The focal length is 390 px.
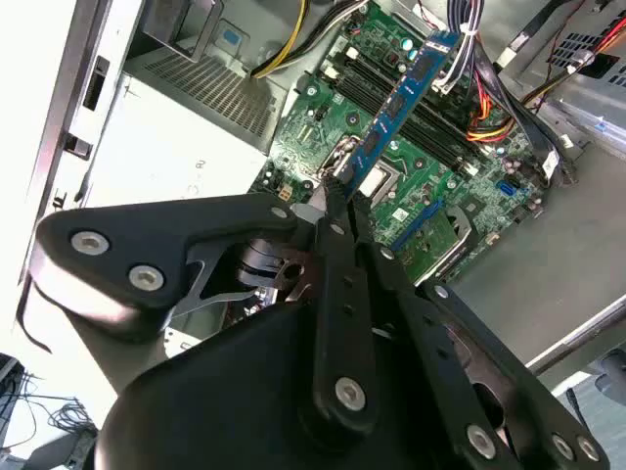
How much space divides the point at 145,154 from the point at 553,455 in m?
0.209

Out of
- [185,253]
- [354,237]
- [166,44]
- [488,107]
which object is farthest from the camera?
[488,107]

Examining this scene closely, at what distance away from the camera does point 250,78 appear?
0.989ft

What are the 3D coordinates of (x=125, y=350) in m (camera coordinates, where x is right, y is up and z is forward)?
(-0.033, -0.021, 0.068)

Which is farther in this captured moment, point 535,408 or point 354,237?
point 354,237

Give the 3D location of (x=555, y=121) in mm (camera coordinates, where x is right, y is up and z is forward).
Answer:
(218, 99, 343)

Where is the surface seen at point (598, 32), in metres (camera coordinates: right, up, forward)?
(0.195, 0.136, 0.261)

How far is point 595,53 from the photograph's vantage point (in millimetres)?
249

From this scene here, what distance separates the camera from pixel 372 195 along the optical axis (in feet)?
1.210

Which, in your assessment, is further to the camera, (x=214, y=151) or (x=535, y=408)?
(x=214, y=151)

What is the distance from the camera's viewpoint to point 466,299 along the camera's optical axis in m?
0.397

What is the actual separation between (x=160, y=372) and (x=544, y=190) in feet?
1.296

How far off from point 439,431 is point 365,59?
0.291 m

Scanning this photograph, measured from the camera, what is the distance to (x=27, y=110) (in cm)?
18.3

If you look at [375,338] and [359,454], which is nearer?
[359,454]

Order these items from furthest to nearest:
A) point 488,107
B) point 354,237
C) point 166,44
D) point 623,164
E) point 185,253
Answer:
point 623,164
point 488,107
point 166,44
point 354,237
point 185,253

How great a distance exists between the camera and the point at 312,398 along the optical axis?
6.1 centimetres

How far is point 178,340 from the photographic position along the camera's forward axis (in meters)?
0.266

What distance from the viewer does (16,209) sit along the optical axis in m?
0.213

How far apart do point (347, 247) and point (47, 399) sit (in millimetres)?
2282

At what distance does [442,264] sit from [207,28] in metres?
0.250

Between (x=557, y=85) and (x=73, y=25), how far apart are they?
29.4cm

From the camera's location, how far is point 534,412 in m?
0.086
